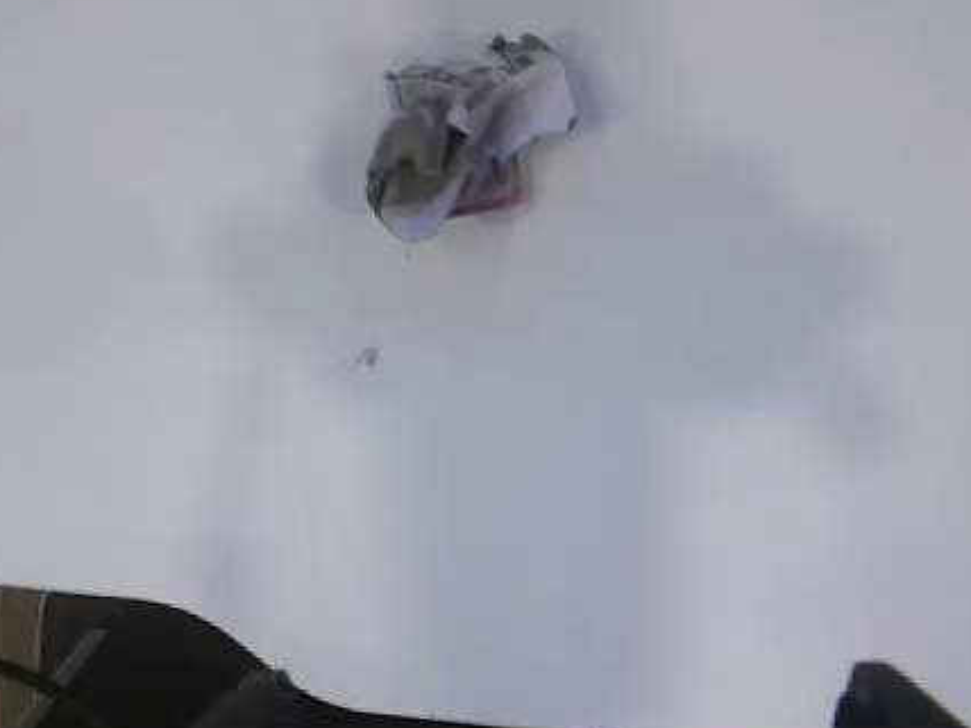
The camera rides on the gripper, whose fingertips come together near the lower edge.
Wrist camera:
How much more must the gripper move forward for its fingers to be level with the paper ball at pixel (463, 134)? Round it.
7 inches
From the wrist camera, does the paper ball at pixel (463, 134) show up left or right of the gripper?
Left
